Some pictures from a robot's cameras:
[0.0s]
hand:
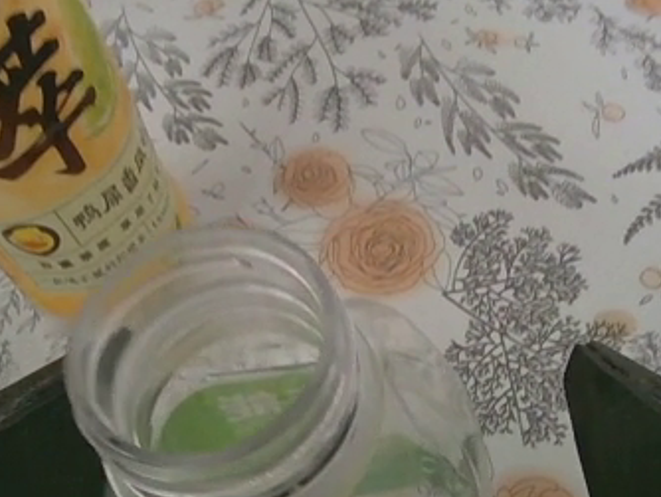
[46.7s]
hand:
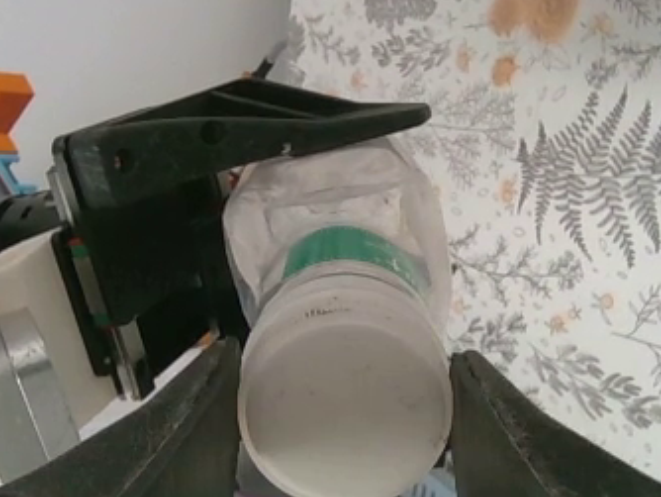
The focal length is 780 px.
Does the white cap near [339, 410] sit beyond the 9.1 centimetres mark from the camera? yes
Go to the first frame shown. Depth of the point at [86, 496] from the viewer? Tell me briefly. Close to 12.6 centimetres.
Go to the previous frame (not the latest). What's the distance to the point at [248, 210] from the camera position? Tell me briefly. The camera is 29.1 centimetres from the point at [248, 210].
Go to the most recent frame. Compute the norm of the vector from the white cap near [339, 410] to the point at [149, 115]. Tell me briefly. Around 14.0 centimetres, point to point.
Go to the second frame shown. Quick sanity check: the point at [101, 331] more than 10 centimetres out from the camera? yes
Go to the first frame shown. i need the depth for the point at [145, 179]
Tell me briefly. Somewhere near 23.5 centimetres.
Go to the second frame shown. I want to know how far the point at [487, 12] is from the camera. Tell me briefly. Roughly 53.6 centimetres from the viewpoint.
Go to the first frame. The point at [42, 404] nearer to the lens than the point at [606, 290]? yes
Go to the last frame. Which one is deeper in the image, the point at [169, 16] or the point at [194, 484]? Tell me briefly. I think the point at [169, 16].
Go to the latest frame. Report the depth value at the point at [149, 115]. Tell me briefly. 24.7 centimetres or so.
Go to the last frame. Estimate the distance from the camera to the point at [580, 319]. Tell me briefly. Approximately 46.7 centimetres.
